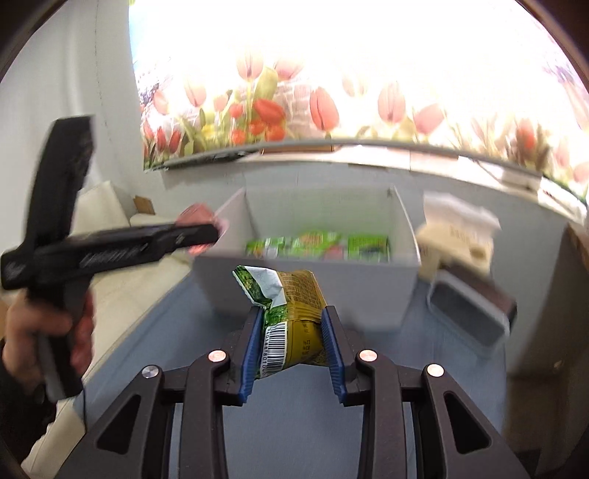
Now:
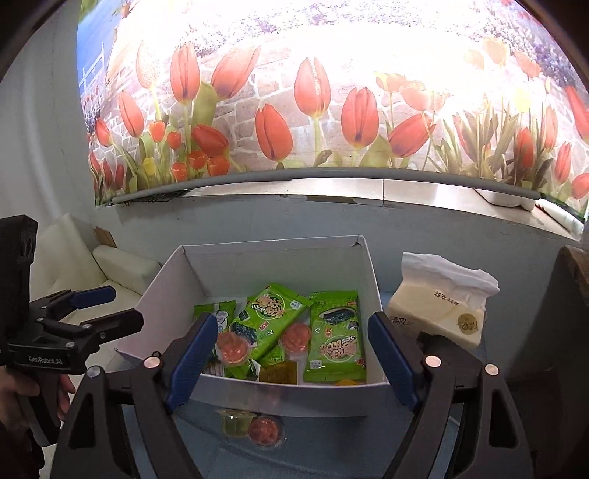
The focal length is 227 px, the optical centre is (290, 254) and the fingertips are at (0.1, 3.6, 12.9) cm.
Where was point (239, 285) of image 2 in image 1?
[286, 228]
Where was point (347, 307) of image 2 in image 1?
[379, 246]
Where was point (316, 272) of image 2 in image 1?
[354, 216]
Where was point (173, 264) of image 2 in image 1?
[235, 202]
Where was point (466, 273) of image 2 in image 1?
[473, 211]
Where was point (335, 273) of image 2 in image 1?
[370, 218]
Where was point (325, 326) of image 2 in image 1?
[359, 257]
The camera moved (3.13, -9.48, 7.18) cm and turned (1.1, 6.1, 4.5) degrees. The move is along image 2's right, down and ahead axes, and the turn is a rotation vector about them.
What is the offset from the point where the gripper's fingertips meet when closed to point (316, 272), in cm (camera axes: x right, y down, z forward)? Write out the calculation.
Same point in image 1: (354, 216)
Lens distortion: small
Corrected for the turn = (354, 216) rotated by (-1.1, -6.1, -4.5) degrees = (326, 217)
Disparity in y = 217 − 272 = -55 px
Pixels from centre = 217 − 254 = -37 px
Depth = (focal length × move down − pixels from centre × move ahead) / disparity = (227 × (-9.48) − (-37) × 7.18) / (-55) = (-2151.96 − (-265.66)) / (-55) = -1886.3 / (-55) = 34.3 cm
Right of the camera = (x − centre x) × depth / focal length = (316 − 290) × 34.3 / 227 = 3.9 cm
Down from the camera = (y − centre y) × depth / focal length = (272 − 254) × 34.3 / 227 = 2.7 cm
Offset = (right, down, depth) − fingertips = (3.9, 2.7, 34.3) − (0.1, 3.6, 12.9) = (3.8, -0.9, 21.4) cm
Between the fingers? no
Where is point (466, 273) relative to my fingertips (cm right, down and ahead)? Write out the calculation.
Same point in image 1: (473, 211)
Lens distortion: too large to triangulate
Depth ≈ 19.0 cm
Right of the camera ≈ 19.1 cm
Down from the camera ≈ 2.0 cm
Offset = (right, down, depth) − fingertips = (19.1, 2.0, 19.0) − (0.1, 3.6, 12.9) = (19.0, -1.6, 6.1) cm
Between the fingers? no
